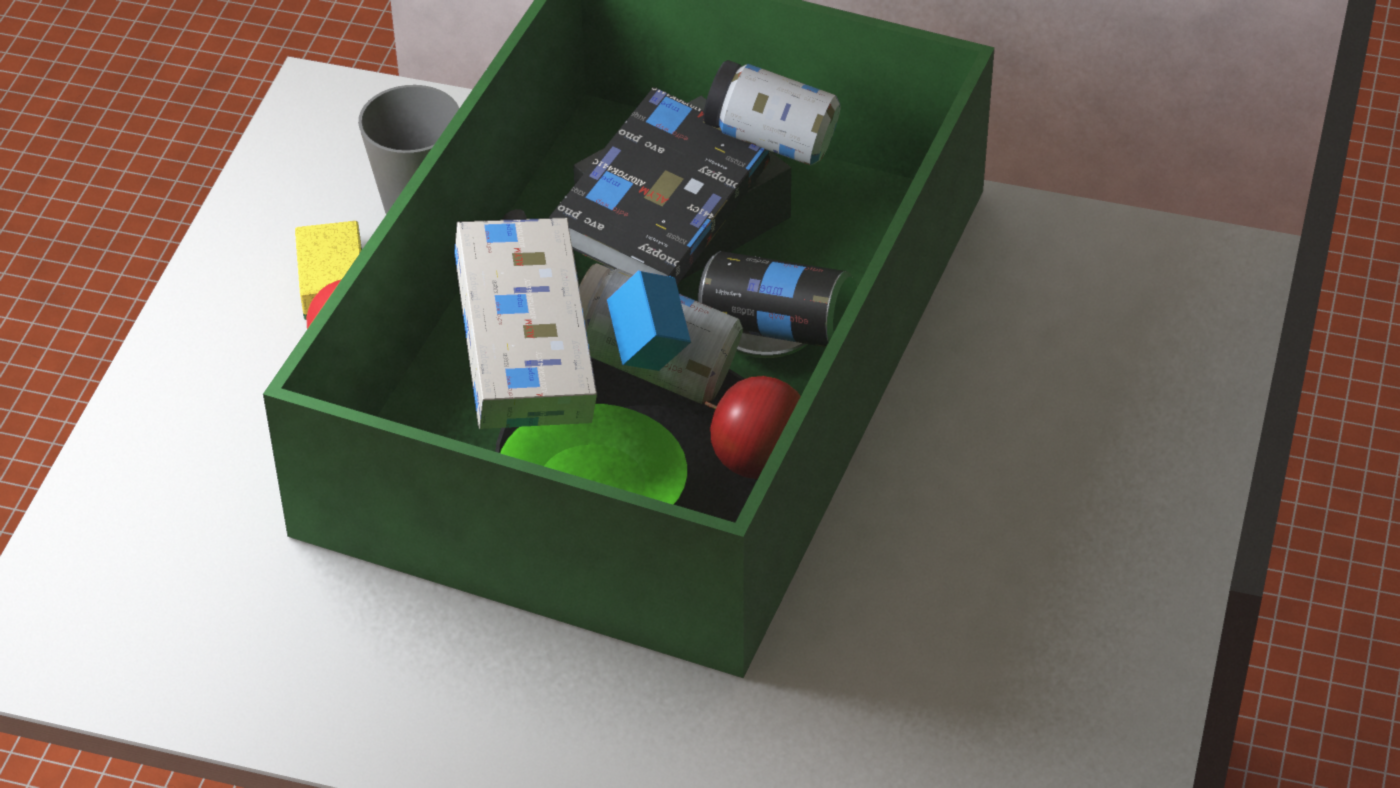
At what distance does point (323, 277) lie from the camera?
8.441ft

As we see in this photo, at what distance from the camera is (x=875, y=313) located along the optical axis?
240.2cm

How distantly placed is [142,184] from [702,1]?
1.382 m

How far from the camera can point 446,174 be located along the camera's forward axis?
8.208ft

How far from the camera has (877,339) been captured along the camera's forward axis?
2.436m

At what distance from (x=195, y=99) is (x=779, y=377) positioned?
5.357 feet

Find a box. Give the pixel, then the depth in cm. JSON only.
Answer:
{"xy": [524, 323], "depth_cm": 234.6}

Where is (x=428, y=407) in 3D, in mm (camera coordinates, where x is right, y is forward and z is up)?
(-230, 2507, -11)

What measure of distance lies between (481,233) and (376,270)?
9.3cm

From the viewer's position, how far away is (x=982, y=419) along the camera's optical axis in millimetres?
2497

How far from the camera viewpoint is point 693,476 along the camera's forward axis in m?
2.444

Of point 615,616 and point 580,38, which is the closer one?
point 615,616

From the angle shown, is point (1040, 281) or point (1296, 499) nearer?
point (1040, 281)

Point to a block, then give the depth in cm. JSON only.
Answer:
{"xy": [648, 321], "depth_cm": 233.7}

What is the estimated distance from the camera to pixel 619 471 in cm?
238.8

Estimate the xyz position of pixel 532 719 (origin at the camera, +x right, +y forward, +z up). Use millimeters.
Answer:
(-130, 2286, -252)

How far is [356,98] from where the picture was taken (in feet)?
9.153

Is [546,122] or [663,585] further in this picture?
[546,122]

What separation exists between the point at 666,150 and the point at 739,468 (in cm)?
34.8
